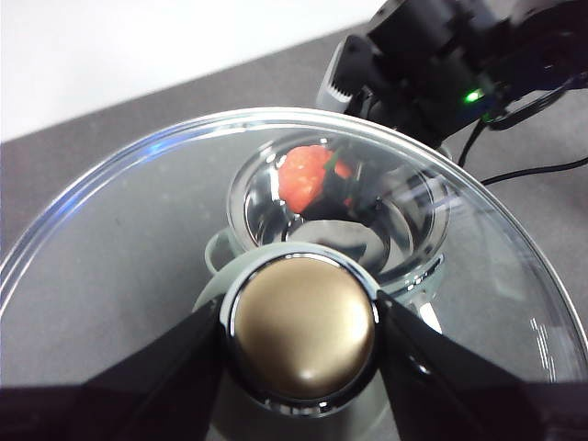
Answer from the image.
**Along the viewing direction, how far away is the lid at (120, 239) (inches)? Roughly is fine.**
22 in

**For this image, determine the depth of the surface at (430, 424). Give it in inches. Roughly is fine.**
3 in

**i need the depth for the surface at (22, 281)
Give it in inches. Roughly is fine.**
6 in

